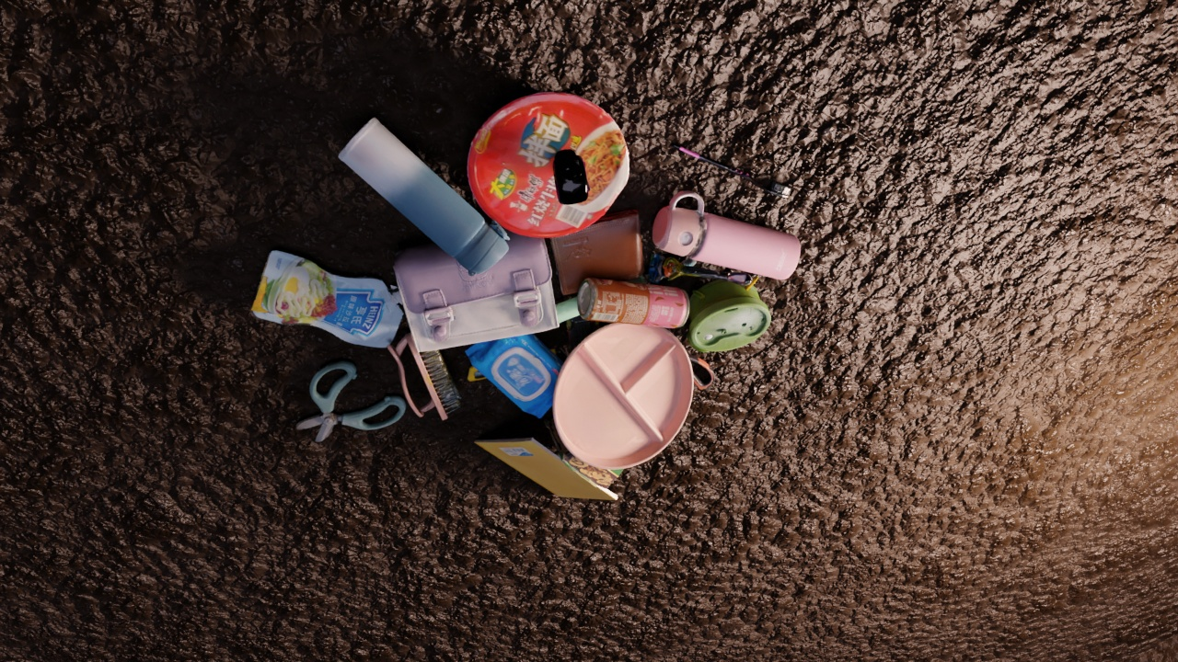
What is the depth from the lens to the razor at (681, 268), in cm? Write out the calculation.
Opposite edges: (649, 260), (752, 285)
Actual size across the view ≈ 14.5 cm
Size in pixels = √((752 − 649)² + (285 − 260)²) = 106 px
Focal length ≈ 840 px
Distance from the camera = focal length × actual size ÷ size in pixels = 840 × 14.5 ÷ 106 = 114.9 cm
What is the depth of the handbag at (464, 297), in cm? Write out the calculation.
Opposite edges: (401, 302), (552, 277)
Actual size across the view ≈ 20.3 cm
Size in pixels = √((552 − 401)² + (302 − 277)²) = 153 px
Distance from the camera = focal length × actual size ÷ size in pixels = 840 × 20.3 ÷ 153 = 111.5 cm
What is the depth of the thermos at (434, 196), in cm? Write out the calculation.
Opposite edges: (354, 134), (497, 262)
Actual size across the view ≈ 22.9 cm
Size in pixels = √((497 − 354)² + (262 − 134)²) = 192 px
Distance from the camera = focal length × actual size ÷ size in pixels = 840 × 22.9 ÷ 192 = 100.2 cm
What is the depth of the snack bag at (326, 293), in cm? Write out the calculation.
Opposite edges: (260, 282), (400, 323)
Actual size across the view ≈ 19.6 cm
Size in pixels = √((400 − 260)² + (323 − 282)²) = 146 px
Distance from the camera = focal length × actual size ÷ size in pixels = 840 × 19.6 ÷ 146 = 112.8 cm
